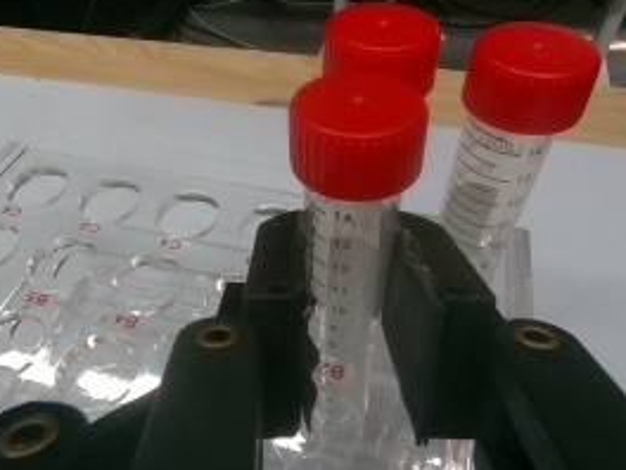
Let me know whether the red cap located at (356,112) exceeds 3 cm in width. no
